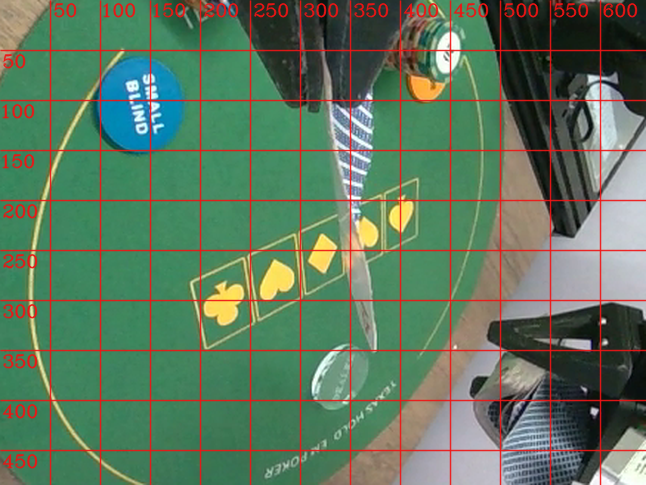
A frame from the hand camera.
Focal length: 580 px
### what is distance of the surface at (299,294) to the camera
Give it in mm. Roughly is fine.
roughly 443 mm

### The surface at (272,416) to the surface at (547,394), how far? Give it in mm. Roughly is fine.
roughly 235 mm

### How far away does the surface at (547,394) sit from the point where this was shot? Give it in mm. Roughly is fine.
roughly 312 mm

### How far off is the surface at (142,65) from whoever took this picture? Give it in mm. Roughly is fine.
roughly 305 mm

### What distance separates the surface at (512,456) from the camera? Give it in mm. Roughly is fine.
roughly 285 mm

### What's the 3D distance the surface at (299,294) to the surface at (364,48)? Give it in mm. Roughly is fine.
roughly 376 mm

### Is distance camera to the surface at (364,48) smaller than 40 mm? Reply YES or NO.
NO

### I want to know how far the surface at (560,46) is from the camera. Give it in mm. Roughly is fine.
roughly 533 mm

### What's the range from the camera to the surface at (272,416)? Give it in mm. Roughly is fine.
roughly 467 mm

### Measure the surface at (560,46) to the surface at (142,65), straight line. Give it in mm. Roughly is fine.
roughly 396 mm

